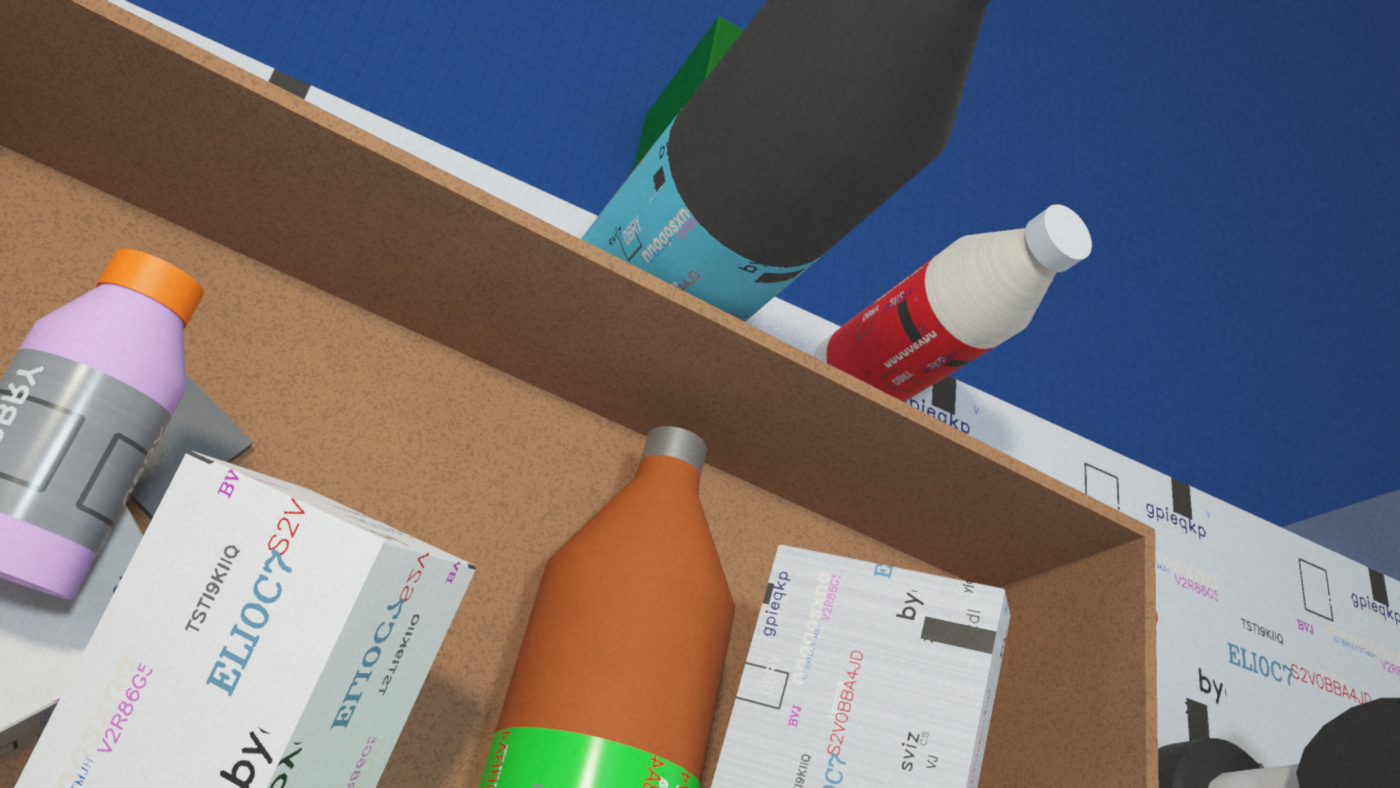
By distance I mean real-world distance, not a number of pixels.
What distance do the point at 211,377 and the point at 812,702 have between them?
29.5 cm

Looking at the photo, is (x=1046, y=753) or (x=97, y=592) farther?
(x=1046, y=753)

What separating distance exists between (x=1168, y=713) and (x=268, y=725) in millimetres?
574

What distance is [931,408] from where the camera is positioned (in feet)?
2.292

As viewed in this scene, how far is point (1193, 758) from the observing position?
64.0cm

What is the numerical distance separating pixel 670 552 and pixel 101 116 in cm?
29.5

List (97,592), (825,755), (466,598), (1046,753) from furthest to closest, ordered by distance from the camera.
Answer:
(1046,753) → (466,598) → (825,755) → (97,592)

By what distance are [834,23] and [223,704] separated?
29.3 cm

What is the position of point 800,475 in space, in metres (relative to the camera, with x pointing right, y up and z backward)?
(0.053, -0.043, -0.586)

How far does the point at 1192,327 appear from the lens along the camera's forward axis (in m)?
2.507

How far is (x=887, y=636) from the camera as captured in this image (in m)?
0.440

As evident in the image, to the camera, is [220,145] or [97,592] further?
[220,145]

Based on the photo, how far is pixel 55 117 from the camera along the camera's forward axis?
0.459 m

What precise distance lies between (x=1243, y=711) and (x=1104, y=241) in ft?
6.265

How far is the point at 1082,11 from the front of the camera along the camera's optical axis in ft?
9.251

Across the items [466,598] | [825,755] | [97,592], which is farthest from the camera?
[466,598]

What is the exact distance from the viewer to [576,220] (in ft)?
2.041

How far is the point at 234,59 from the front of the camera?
0.558m

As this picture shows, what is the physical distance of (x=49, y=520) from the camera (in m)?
0.326

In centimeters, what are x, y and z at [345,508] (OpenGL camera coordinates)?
(-12.5, -4.0, -39.0)

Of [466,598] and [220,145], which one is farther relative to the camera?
[466,598]

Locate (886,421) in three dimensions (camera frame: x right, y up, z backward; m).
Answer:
(0.089, -0.013, -0.524)

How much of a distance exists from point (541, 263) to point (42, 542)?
8.64 inches
